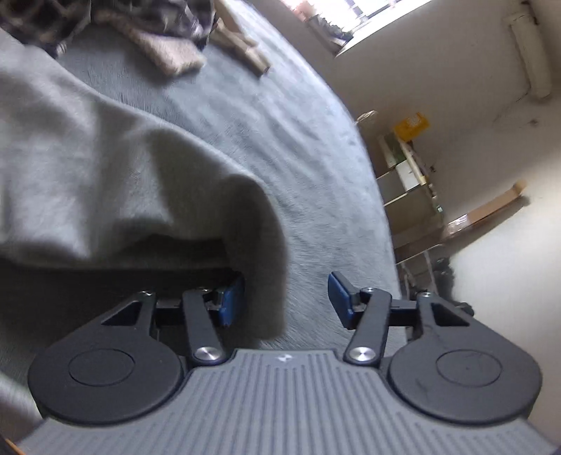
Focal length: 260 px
- If I'm looking through this camera, how far away is the spot at (386, 33)?
[A] 1.53 meters [B] 2.35 meters [C] 3.60 meters [D] 5.53 meters
- A
- How far away from the viewer does the spot at (408, 235) sit?
[A] 1.67 meters [B] 3.62 meters
- A
- Estimate the camera's range to the spot at (256, 393).
- 0.04 meters
- Which is the more faraway one, the spot at (311, 117) or the spot at (391, 53)?
[A] the spot at (311, 117) [B] the spot at (391, 53)
- B
- Find the depth of the spot at (444, 126).
[A] 1.90 meters [B] 3.34 meters [C] 5.87 meters
- A
